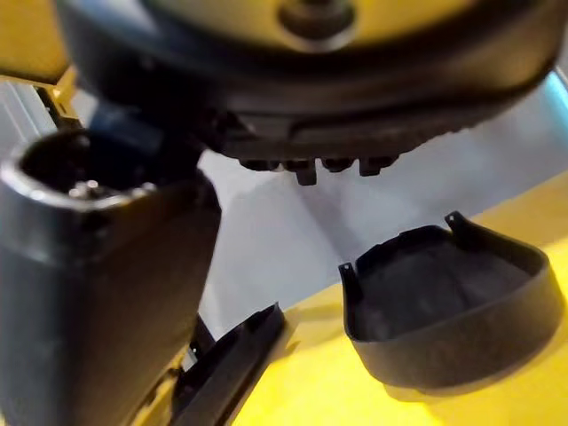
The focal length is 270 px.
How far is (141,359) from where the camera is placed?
0.07m

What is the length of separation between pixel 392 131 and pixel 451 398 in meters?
0.16

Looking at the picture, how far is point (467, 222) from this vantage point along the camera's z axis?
0.21 meters

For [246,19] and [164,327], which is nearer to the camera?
[246,19]

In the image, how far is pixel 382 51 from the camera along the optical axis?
0.05 metres

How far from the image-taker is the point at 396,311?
20.4 cm

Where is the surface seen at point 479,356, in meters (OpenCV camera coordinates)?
(0.105, 0.076, 0.151)

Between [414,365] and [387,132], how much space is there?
15.2cm

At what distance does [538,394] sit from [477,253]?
9.9 centimetres

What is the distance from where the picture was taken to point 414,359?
0.16 m

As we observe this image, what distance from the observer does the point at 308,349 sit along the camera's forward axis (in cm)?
29.0

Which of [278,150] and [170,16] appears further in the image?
[278,150]

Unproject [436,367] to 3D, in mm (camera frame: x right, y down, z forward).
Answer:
(84, 85, 157)

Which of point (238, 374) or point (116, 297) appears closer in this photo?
point (116, 297)

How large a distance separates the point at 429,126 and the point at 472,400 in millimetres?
157

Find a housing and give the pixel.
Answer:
(453, 311)

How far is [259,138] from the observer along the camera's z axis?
66 mm

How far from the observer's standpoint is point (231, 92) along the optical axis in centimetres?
5.3
